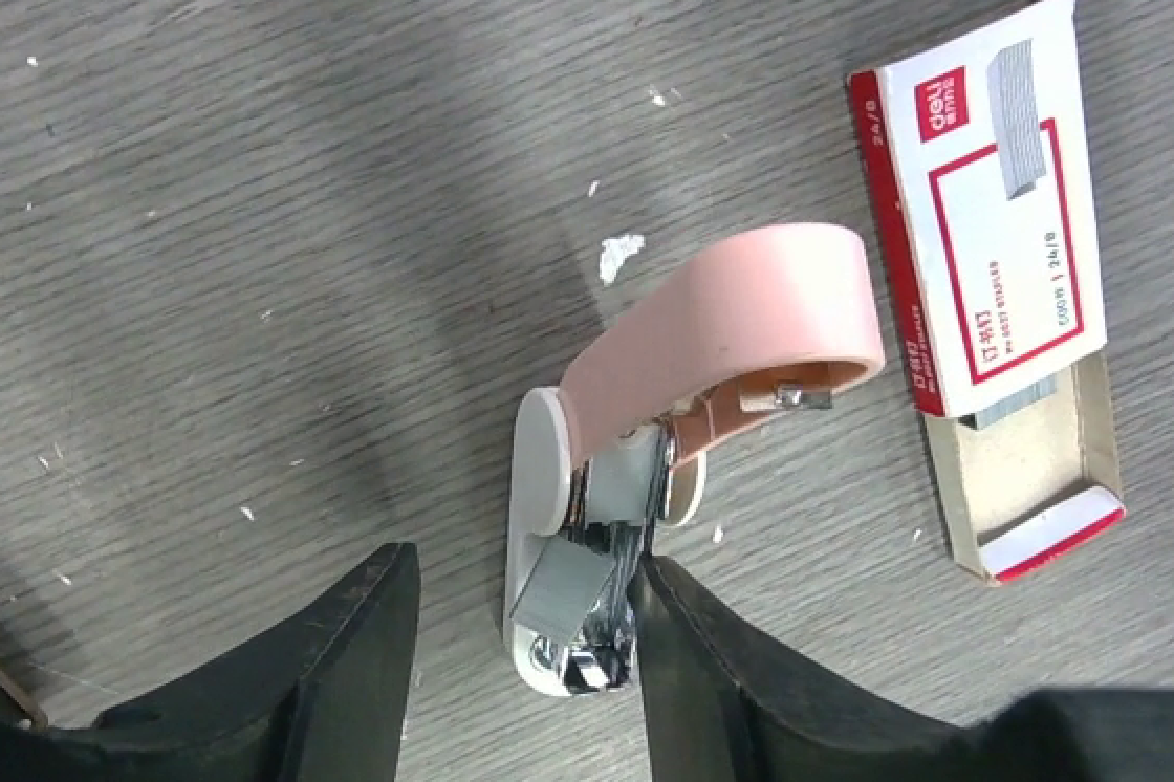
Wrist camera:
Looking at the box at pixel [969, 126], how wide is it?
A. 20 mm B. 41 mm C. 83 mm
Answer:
B. 41 mm
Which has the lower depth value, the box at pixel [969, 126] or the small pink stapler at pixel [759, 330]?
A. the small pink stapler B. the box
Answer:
A. the small pink stapler
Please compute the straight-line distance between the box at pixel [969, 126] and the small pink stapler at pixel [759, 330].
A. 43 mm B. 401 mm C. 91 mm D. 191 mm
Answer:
C. 91 mm
